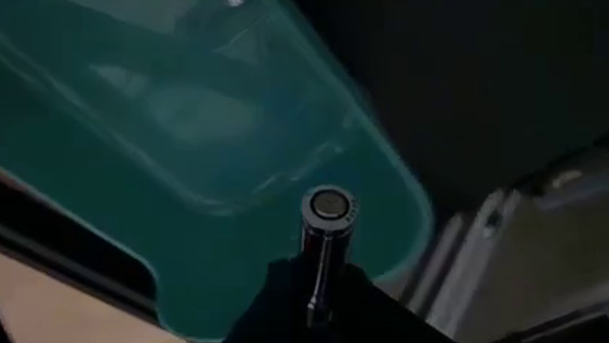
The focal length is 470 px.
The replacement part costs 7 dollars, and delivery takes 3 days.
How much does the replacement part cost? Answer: The replacement part costs 7 dollars.
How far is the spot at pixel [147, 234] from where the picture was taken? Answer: 0.179 m
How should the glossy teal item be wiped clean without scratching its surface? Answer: Gently, with a soft cloth
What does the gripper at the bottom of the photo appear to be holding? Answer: A shiny, battery-like cylinder
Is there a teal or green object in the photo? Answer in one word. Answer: Yes
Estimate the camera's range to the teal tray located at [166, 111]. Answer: 0.174 m
